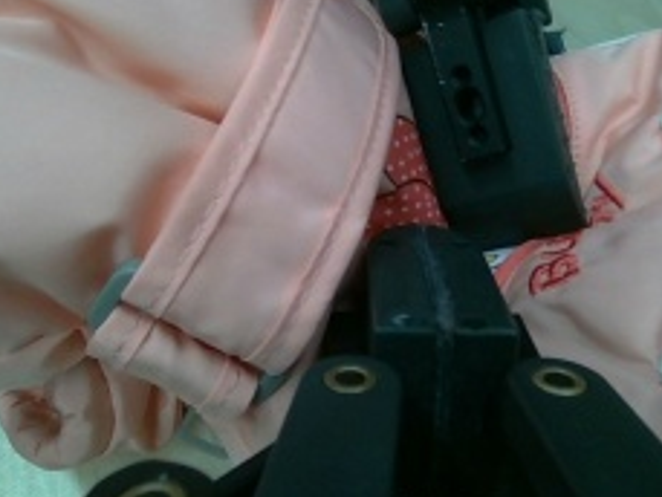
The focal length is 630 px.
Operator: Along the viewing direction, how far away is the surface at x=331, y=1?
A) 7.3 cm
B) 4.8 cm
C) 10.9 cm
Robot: C
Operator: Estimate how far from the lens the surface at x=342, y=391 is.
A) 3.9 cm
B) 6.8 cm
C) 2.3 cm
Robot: B
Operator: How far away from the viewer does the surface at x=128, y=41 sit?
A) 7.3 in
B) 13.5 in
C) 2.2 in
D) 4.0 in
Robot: D
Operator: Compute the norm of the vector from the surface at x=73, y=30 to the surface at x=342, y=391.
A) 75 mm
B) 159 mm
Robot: A
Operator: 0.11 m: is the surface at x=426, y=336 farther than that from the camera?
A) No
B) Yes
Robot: A
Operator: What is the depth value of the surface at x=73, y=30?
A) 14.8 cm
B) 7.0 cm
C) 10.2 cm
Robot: C
